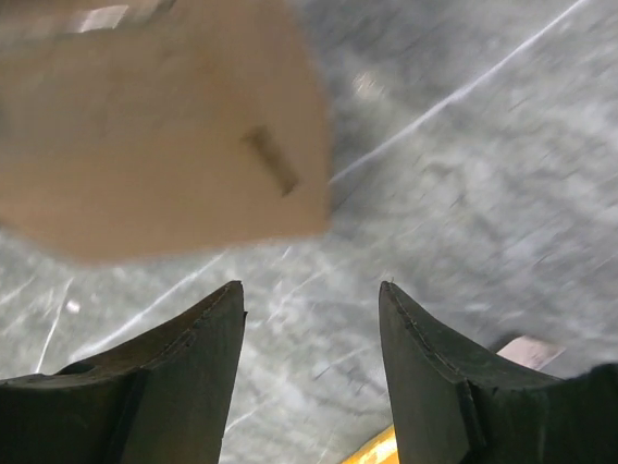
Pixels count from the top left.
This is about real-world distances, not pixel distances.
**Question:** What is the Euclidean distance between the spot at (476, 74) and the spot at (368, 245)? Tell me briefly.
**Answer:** roughly 83 millimetres

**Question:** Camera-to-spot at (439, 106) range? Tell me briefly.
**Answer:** 175 millimetres, roughly.

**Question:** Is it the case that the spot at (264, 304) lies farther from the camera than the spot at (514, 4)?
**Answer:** Yes.

